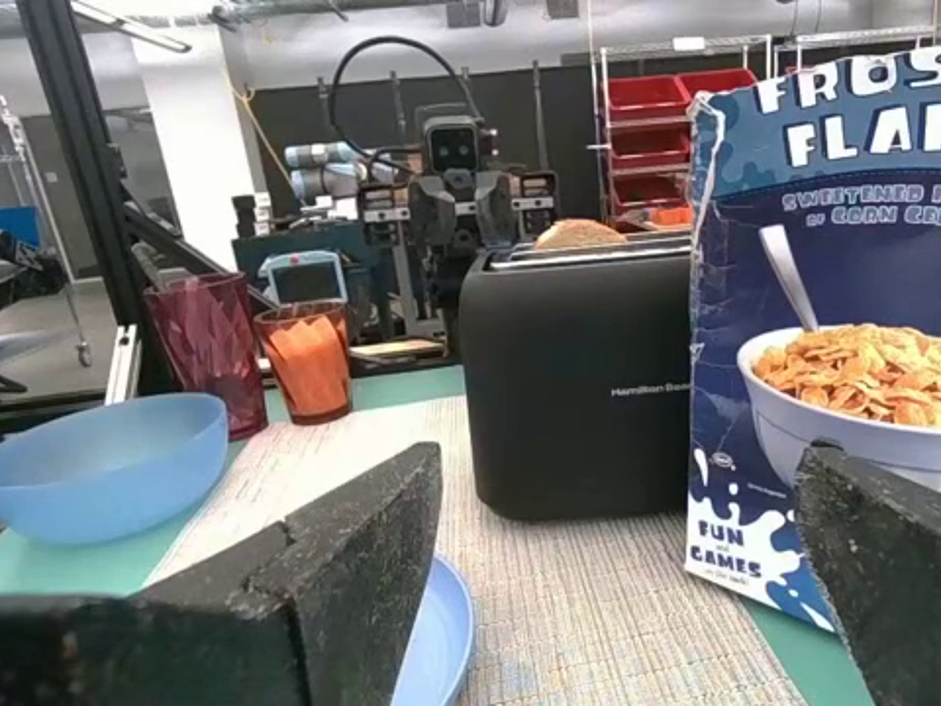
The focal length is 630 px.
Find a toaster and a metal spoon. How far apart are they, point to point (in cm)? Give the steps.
Toaster: at (573, 314), depth ≈ 37.5 cm
Metal spoon: at (773, 234), depth ≈ 30.6 cm
Difference in the image plane ≈ 10.1 cm
Depth difference = 37.5 − 30.6 = 6.9 cm
Straight-line distance = √(difference in the image plane² + depth difference²) = √(10.1² + 6.9²) = 12.2 cm
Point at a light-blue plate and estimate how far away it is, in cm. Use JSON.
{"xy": [434, 665], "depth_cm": 31.0}
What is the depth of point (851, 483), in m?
0.086
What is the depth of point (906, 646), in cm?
7.6
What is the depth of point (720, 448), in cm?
32.2
